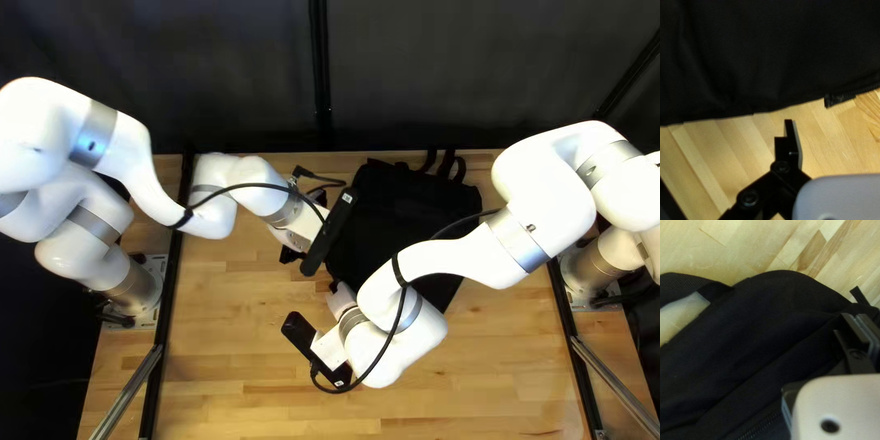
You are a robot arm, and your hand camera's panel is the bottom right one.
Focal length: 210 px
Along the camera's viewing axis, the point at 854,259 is 31.1 centimeters out.
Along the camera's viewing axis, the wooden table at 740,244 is 18.0 centimeters out.
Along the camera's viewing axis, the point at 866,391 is 8.2 centimeters out.
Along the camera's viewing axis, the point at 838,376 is 9.3 centimeters out.
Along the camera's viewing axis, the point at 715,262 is 17.7 centimeters out.
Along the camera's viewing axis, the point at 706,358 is 17.6 centimeters out.
